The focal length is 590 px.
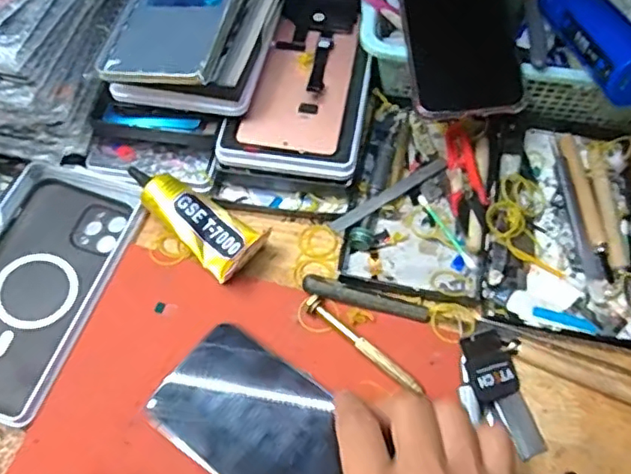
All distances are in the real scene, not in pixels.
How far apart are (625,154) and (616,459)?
22.4cm

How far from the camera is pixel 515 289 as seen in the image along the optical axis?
0.406 metres

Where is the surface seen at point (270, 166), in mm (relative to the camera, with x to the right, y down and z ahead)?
(-32, -51, 422)

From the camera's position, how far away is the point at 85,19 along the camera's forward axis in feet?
1.378

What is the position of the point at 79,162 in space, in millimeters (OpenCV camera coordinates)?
(-180, -57, 449)

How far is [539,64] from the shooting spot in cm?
40.4

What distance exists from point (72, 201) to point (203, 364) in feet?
0.557

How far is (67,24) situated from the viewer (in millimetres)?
400

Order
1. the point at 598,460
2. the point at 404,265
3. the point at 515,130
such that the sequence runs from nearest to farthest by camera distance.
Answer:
the point at 598,460 → the point at 404,265 → the point at 515,130

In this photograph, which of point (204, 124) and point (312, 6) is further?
point (312, 6)

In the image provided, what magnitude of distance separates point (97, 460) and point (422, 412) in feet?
0.636

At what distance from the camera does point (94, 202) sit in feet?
1.463

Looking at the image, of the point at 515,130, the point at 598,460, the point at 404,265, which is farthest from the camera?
the point at 515,130

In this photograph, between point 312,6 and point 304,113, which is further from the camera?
point 312,6

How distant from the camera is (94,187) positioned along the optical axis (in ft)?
1.479

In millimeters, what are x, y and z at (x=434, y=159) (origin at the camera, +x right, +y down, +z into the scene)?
(92, -60, 458)

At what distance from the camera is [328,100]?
0.442m

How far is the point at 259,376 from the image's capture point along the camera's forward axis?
368 millimetres

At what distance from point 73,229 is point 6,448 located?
152 mm

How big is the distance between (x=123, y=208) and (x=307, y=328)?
172mm

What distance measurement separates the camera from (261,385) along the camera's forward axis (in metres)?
0.364

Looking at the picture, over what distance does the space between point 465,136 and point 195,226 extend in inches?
8.60
